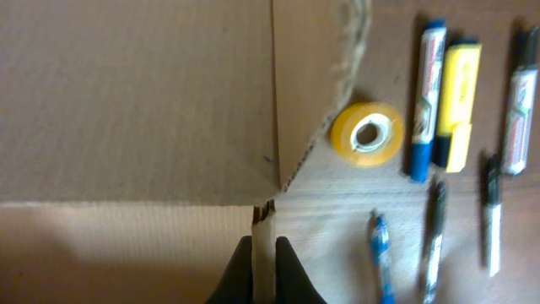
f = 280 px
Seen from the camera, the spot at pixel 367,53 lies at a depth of 0.232 metres.
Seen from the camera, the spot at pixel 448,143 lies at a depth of 0.248 metres.
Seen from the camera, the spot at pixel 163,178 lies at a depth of 0.135 metres.
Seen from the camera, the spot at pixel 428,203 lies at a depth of 0.274 metres.
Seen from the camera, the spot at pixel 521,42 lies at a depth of 0.251 metres.
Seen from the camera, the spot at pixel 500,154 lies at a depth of 0.277 metres.
